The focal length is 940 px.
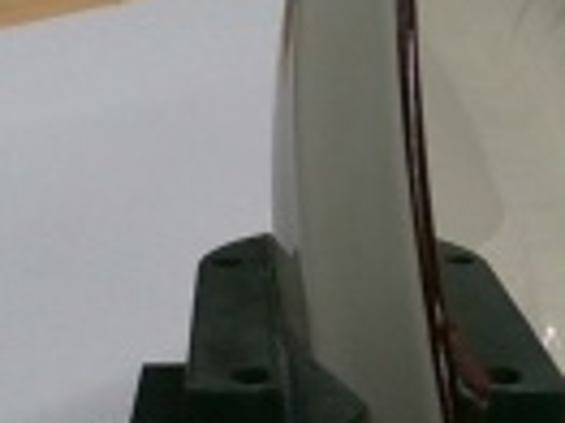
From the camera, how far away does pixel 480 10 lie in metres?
0.194

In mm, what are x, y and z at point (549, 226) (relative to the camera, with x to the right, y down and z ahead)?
(59, 4, 210)

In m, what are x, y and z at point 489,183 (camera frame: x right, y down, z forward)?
(0.044, -0.006, 0.203)

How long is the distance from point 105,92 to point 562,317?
0.266 metres

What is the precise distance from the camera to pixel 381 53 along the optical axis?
0.268 ft

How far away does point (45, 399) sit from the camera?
0.869ft

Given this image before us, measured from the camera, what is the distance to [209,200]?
357 millimetres

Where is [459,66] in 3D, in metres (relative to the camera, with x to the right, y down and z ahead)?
(0.036, -0.029, 0.195)

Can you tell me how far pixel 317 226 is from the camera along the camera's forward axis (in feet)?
0.272

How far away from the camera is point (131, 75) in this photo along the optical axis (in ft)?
1.428

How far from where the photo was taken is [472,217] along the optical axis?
0.199 meters

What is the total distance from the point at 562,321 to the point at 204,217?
0.555ft

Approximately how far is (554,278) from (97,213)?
0.616ft

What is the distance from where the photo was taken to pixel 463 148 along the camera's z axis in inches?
7.83

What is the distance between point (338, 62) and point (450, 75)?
4.51 inches

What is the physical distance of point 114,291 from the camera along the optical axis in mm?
308
